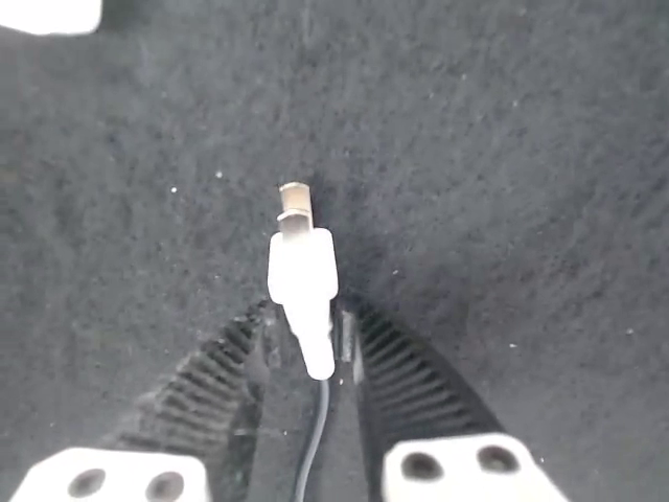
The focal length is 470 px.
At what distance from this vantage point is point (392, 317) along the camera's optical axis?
4.81 inches

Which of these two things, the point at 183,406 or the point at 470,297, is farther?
the point at 470,297

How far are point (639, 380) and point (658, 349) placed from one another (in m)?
0.01

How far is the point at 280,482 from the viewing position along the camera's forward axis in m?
0.15

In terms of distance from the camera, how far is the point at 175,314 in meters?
0.12

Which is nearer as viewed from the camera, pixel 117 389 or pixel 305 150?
pixel 305 150

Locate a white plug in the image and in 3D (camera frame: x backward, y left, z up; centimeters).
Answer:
(302, 268), at (-10.1, 0.6, -0.5)

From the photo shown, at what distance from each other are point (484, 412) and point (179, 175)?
0.08 meters

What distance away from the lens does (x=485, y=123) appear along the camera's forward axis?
0.10 meters

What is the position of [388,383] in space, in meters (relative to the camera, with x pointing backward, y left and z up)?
(-0.094, -0.012, -0.028)

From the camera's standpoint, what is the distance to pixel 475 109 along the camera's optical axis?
0.10m

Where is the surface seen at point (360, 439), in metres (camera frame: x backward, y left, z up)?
(-0.138, -0.009, -0.057)

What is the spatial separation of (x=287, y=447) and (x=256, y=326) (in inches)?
1.98

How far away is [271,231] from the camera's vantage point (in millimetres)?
114

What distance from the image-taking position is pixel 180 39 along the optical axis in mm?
98

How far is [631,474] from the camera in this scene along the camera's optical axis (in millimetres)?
142

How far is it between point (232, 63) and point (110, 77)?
0.087 feet

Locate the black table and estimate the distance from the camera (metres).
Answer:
(522, 157), 0.105 metres
